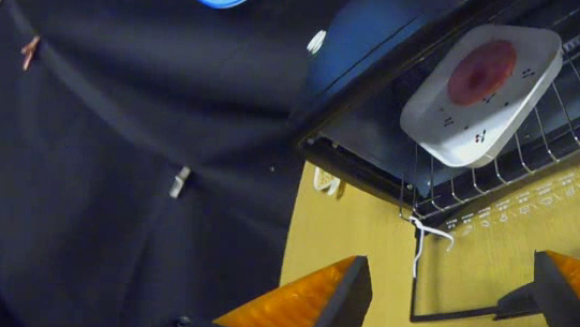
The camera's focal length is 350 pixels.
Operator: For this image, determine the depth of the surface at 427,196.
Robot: 30.9 centimetres
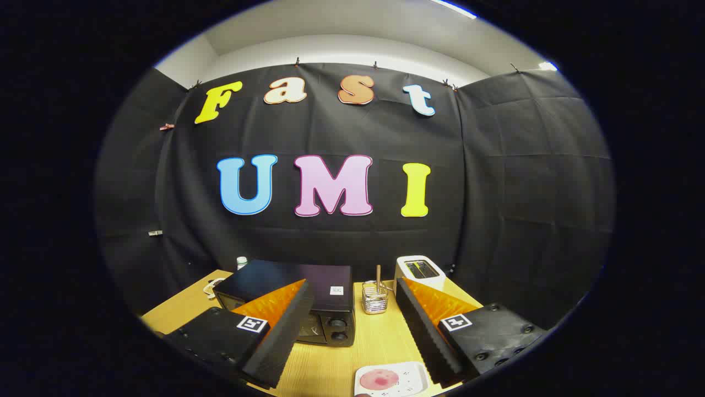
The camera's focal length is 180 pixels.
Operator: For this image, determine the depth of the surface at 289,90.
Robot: 77.9 centimetres
